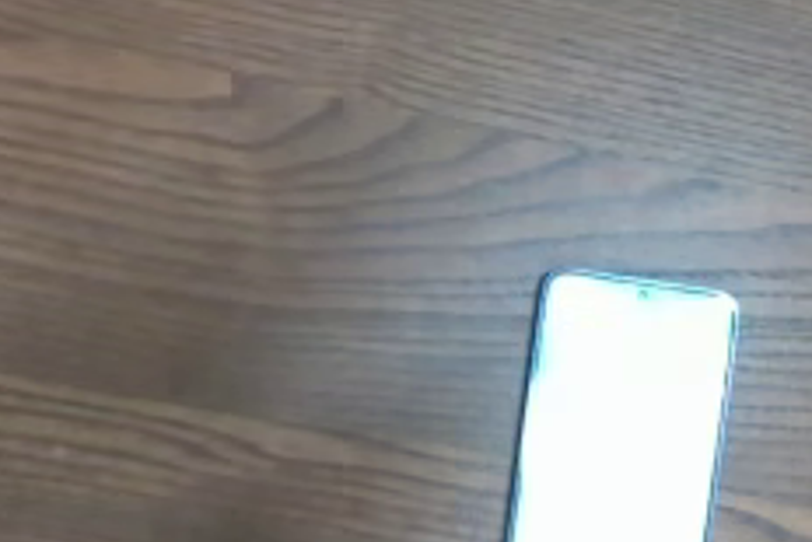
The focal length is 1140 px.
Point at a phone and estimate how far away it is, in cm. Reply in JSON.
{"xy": [617, 466], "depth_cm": 42.6}
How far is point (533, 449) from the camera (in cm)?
42.2
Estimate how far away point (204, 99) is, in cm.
41.4
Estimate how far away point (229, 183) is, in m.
0.41
